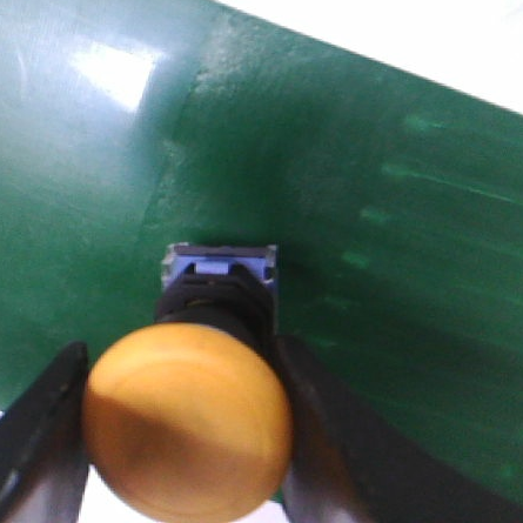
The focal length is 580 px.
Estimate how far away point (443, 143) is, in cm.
17.5
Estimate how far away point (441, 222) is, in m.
0.179
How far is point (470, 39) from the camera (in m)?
0.236
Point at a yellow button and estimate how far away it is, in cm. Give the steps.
Position in the image: (187, 429)
Opposite edges: (82, 423), (290, 423)
Span in pixels = 290 - 82 = 208 px
True span ≈ 3.4 cm
Depth = focal length · true span / span in pixels = 580 · 3.4 / 208 = 9.5 cm
